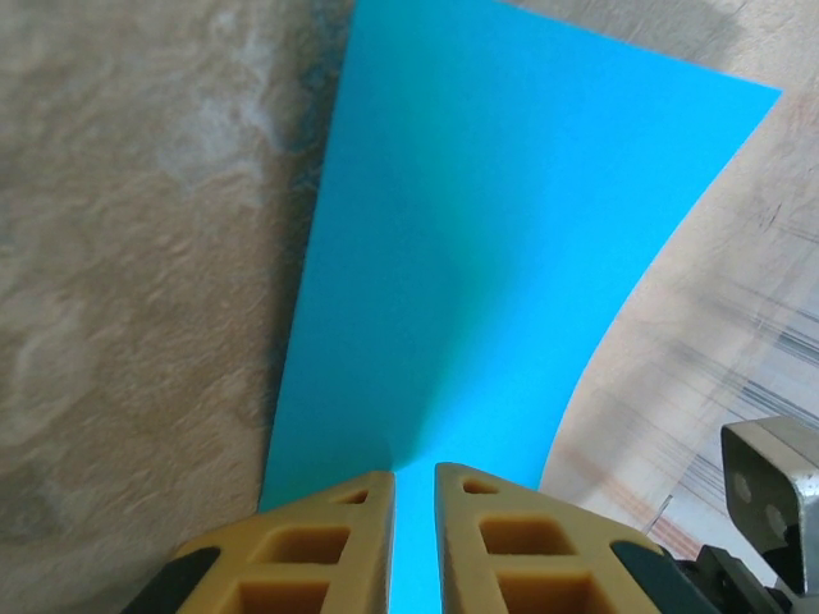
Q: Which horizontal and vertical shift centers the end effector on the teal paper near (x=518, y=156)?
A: 15mm to the right; 60mm up
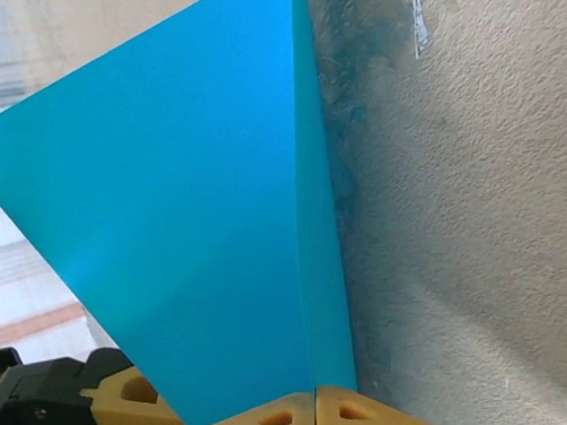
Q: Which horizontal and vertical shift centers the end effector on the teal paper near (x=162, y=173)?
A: 26mm to the left; 42mm up
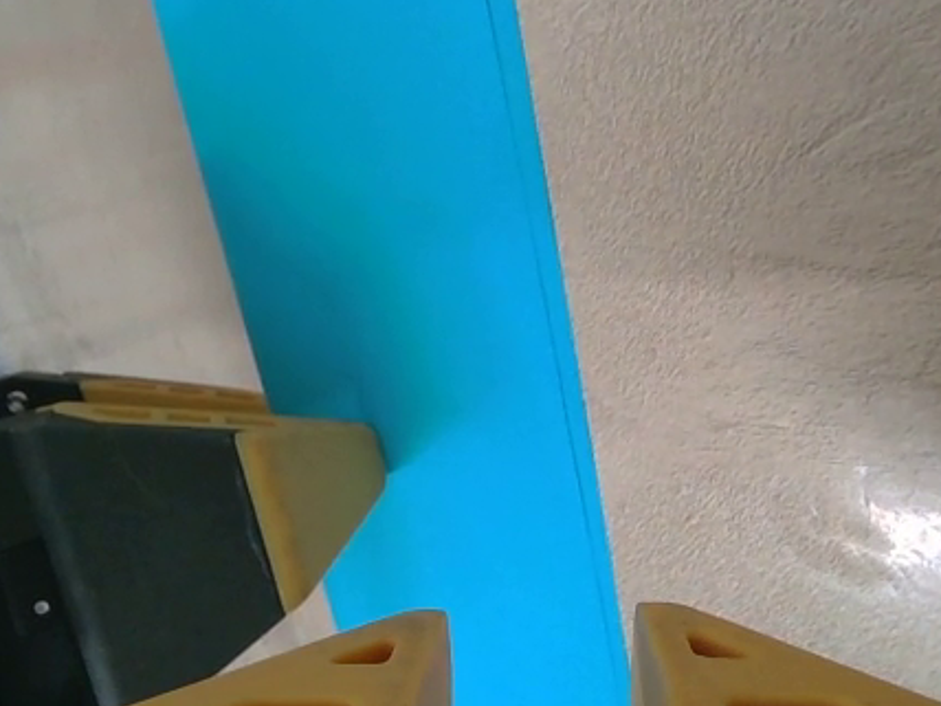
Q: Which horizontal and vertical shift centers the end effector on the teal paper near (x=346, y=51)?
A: 37mm to the left; 47mm up
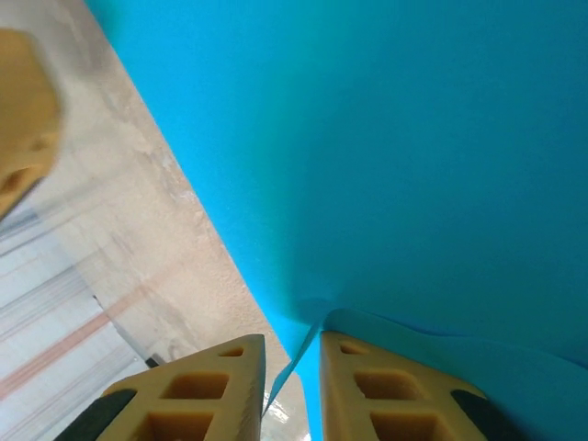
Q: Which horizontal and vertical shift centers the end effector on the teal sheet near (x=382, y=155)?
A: 12mm to the right; 58mm up
